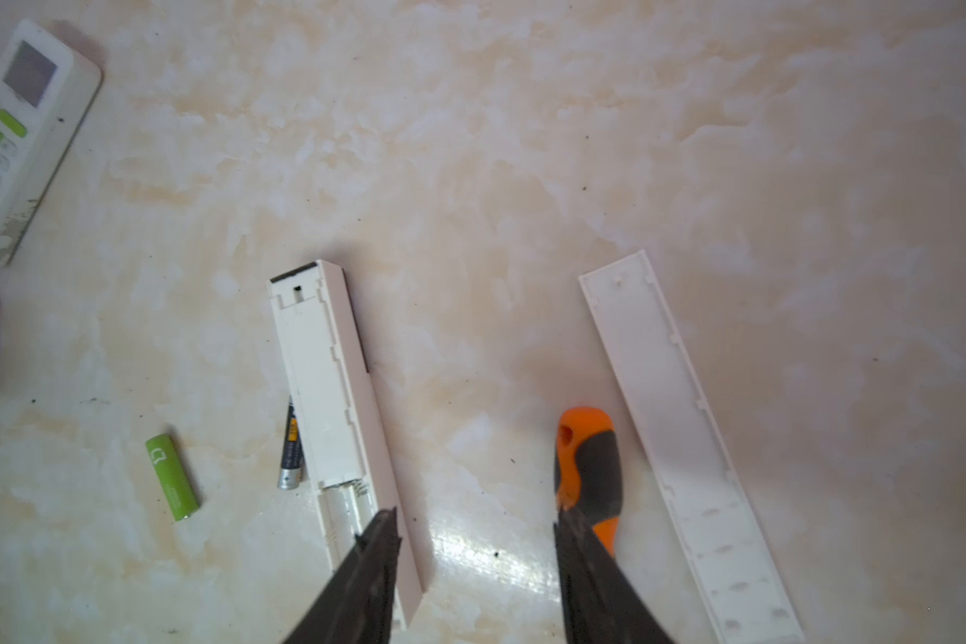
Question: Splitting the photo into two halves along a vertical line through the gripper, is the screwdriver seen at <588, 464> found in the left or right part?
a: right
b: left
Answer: a

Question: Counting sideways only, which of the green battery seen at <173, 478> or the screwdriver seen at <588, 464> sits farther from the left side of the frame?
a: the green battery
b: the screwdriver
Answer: b

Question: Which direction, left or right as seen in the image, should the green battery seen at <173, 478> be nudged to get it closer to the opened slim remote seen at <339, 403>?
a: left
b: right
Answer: b

